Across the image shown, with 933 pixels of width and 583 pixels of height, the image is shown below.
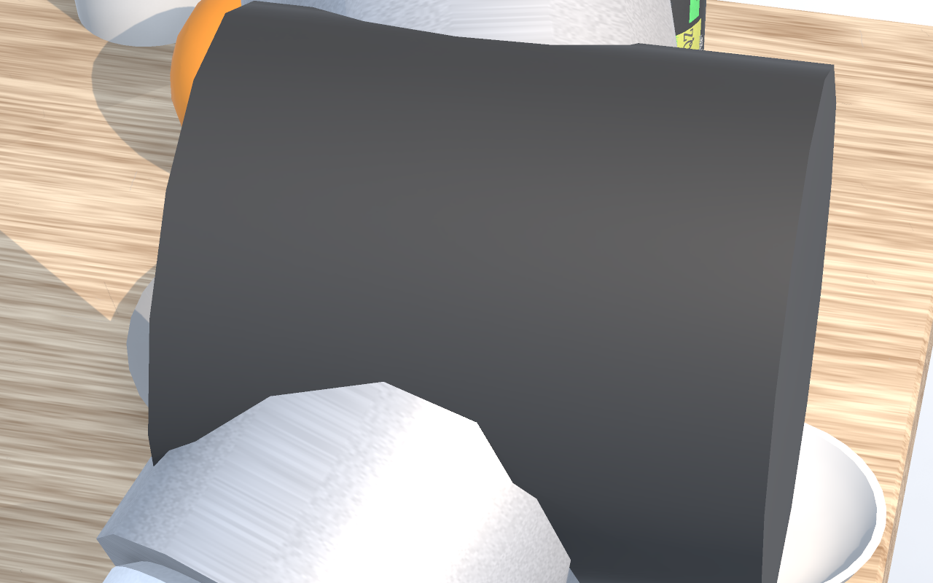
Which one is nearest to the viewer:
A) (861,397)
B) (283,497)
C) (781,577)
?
(283,497)

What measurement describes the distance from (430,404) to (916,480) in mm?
1280

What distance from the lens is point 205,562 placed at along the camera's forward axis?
54.3 cm

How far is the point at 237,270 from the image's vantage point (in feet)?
1.804

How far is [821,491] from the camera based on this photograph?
113.5cm

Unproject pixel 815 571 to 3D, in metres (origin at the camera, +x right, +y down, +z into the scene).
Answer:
(0.110, 0.088, 1.112)

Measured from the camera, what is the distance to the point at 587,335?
0.541 metres

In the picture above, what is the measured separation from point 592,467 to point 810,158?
5.9 cm

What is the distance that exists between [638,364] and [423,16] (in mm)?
76

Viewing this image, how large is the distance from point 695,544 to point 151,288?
2.214 feet

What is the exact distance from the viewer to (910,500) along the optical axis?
5.944 feet

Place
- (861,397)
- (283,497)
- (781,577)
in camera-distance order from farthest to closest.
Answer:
(861,397) > (781,577) > (283,497)

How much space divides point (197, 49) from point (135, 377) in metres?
0.136

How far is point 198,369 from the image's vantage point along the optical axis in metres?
0.553

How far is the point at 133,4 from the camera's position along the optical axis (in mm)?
1344

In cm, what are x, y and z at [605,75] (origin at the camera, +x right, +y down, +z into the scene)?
(2.2, -3.4, 56.3)

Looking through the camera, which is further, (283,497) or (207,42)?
(207,42)

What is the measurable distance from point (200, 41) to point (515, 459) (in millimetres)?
713

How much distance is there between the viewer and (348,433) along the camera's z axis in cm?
54.6

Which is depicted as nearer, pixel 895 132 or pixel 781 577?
pixel 781 577

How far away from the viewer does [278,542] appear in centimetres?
54.1

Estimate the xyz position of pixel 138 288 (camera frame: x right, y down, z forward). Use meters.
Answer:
(-0.115, -0.001, 1.236)
